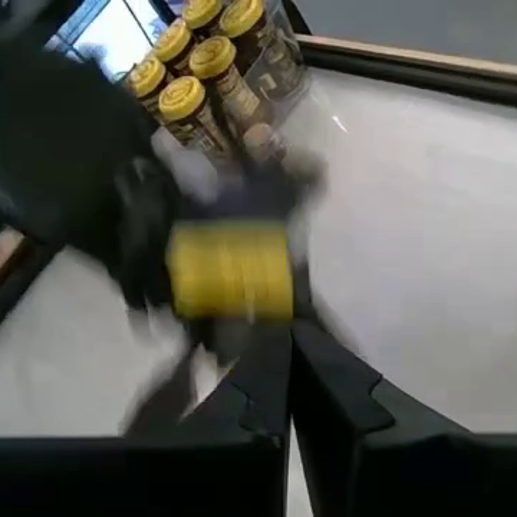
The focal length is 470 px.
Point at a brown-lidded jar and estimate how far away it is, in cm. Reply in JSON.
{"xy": [174, 45], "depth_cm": 52.7}
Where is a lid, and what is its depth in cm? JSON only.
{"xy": [213, 56], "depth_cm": 46.8}
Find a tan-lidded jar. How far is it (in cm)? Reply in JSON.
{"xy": [184, 101], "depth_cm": 45.8}
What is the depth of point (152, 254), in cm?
21.7
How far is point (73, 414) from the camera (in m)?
0.500
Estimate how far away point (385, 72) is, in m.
0.480
